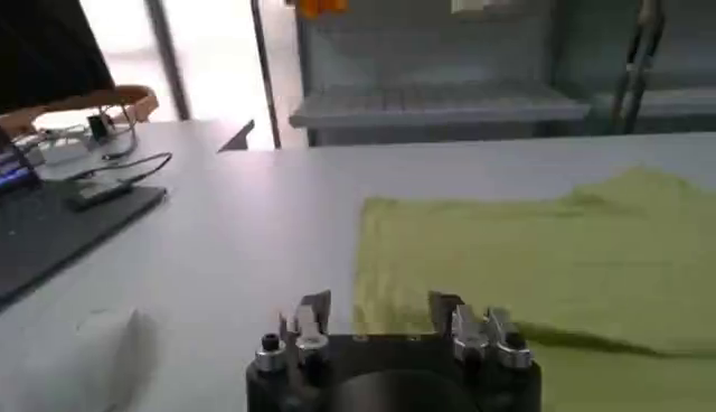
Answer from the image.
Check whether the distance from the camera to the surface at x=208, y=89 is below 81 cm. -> no
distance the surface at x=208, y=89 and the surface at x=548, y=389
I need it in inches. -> 73.1 in
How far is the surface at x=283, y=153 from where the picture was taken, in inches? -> 26.5 in
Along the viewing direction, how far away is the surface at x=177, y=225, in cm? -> 47.0 cm
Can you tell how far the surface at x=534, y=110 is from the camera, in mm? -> 1089 mm
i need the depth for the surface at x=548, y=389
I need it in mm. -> 247 mm
